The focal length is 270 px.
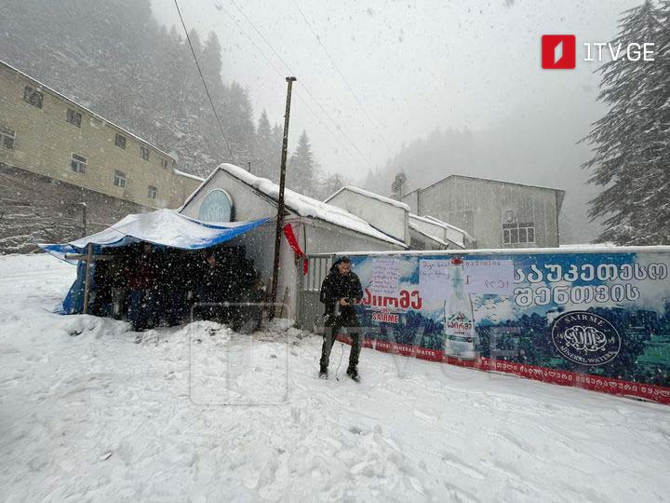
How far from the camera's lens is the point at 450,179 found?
2495cm

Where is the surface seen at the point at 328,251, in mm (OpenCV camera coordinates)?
(-242, 16, 9422)

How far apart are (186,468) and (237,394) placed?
1.43m

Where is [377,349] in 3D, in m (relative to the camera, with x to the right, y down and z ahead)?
(0.95, 2.21, 6.11)

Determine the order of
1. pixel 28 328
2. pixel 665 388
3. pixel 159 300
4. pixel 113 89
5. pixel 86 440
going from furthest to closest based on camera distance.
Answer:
pixel 113 89 → pixel 159 300 → pixel 28 328 → pixel 665 388 → pixel 86 440

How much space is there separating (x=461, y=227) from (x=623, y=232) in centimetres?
1092

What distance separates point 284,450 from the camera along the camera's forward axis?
2600mm

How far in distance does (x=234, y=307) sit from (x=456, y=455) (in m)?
6.61

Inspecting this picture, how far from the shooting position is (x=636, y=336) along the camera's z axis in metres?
3.89

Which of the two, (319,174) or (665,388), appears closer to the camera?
(665,388)

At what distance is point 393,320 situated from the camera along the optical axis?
5953 mm

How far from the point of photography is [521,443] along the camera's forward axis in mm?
2895

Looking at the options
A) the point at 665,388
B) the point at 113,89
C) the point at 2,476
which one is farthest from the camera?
the point at 113,89

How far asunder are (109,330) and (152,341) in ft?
4.18

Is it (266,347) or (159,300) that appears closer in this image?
(266,347)

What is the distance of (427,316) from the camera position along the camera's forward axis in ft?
18.0

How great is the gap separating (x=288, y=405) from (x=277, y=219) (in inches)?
218

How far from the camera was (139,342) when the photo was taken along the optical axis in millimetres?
5980

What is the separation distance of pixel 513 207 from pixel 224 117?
55324 mm

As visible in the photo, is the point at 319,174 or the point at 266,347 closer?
the point at 266,347

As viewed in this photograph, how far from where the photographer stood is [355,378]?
4402 millimetres

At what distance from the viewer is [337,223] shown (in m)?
9.33

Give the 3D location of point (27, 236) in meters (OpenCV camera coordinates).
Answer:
(-17.93, -0.90, 15.87)
